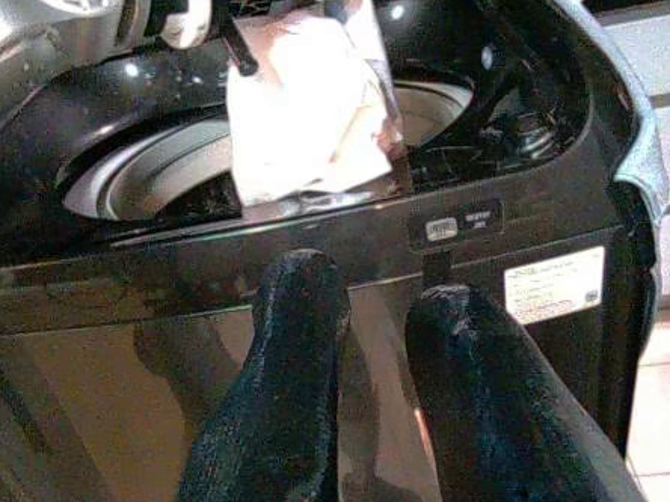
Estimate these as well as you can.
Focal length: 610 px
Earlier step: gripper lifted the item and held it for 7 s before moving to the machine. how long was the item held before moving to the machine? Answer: 7 s
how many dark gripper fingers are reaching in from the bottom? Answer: There are two dark gripper fingers.
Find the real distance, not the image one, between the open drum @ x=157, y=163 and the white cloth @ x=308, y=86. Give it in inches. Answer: approx 13.7 inches
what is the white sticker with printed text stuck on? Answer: It's on the dark front panel of the machine, on the right side.
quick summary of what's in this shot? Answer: Two dark gripper fingers are in front of a glossy black top-loading machine, with a pale cloth-like item hanging over its round opening.
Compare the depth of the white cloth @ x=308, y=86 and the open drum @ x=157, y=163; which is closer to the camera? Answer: Going with the white cloth.
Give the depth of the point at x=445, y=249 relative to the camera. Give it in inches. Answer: It's roughly 13.5 inches from the lens.
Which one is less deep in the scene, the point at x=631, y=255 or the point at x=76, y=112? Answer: Pretty sure it's the point at x=631, y=255.
